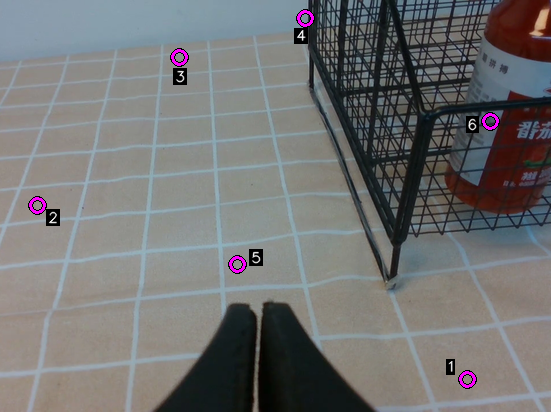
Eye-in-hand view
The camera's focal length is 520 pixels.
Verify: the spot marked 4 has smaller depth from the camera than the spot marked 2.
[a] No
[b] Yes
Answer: a
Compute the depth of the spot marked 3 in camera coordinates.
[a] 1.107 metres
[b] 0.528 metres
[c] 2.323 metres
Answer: b
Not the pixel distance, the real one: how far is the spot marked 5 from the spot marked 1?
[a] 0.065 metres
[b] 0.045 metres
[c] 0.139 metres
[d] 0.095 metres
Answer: c
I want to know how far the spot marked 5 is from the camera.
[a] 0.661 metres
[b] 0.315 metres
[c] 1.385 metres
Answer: b
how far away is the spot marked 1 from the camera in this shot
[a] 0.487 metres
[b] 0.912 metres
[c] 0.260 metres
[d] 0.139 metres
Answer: c
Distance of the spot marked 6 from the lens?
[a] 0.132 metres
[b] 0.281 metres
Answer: b
